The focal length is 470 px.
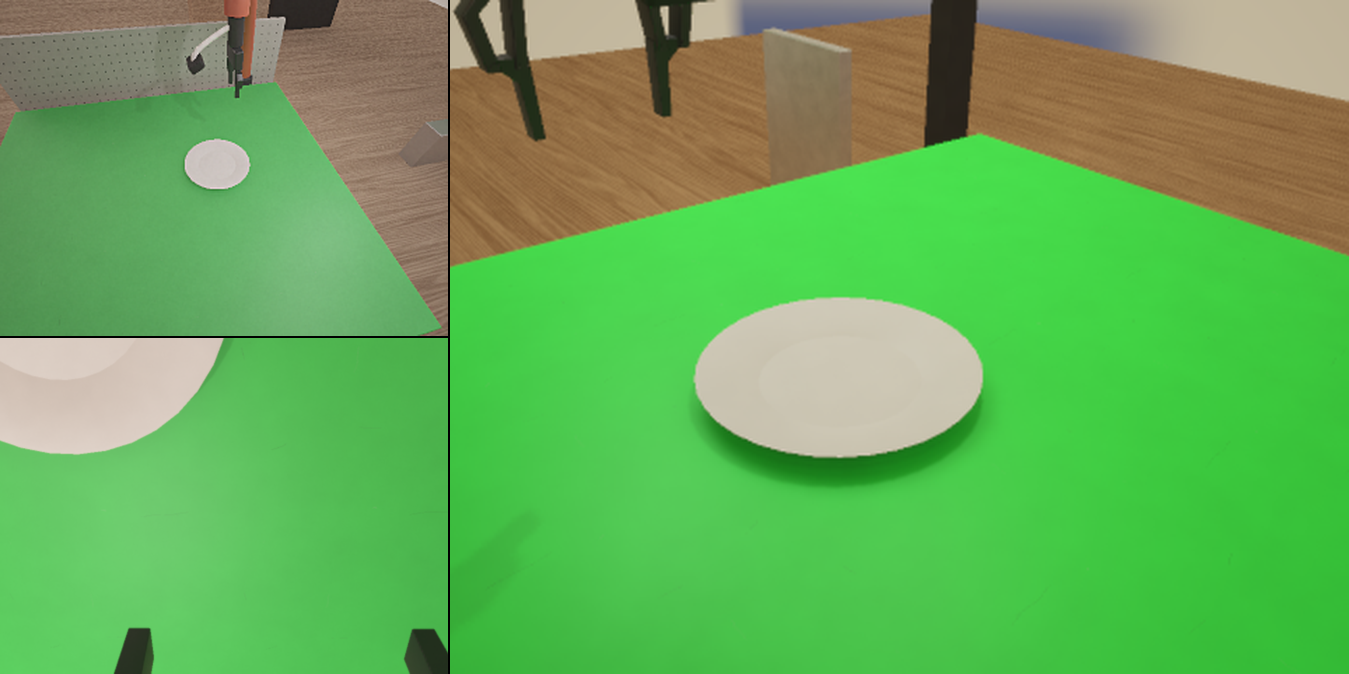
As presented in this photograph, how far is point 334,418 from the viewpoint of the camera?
32.2cm

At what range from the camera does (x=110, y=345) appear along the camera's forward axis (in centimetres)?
29.5

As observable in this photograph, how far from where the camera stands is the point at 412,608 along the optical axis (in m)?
0.415

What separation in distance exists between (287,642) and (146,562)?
0.510ft

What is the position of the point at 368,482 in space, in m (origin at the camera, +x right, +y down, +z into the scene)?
(0.106, -0.017, 0.348)

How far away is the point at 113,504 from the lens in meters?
0.365

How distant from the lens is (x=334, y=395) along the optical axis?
12.34 inches

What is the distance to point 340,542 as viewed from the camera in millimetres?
379

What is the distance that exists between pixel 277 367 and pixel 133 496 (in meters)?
0.143

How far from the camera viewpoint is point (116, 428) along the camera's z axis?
31.5 centimetres

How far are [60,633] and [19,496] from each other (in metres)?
0.152

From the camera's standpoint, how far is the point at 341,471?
344 millimetres

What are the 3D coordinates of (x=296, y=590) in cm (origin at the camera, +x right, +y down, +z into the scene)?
(6.2, 7.3, 40.7)

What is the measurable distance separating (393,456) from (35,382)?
0.816ft

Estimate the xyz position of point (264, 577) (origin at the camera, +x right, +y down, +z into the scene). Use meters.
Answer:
(0.034, 0.060, 0.400)

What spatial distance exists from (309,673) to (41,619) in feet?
0.856

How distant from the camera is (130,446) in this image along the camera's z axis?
1.106 feet
